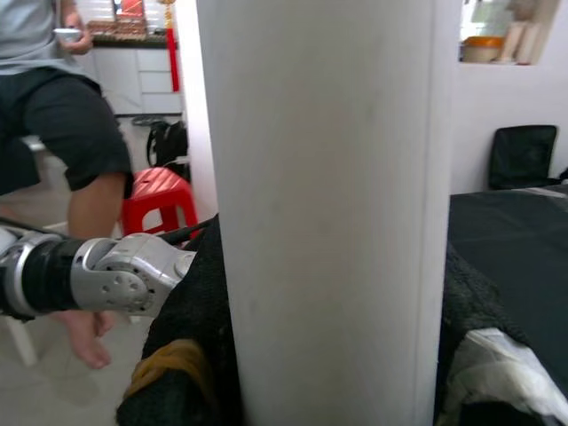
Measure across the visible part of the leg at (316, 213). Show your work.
Real size ≈ 4.1 cm
Endpoints: (220, 213), (447, 213)
Apparent size = 447 - 220 = 227 px
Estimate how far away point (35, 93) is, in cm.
92.5
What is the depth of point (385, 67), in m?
0.053
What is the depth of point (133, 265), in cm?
25.3
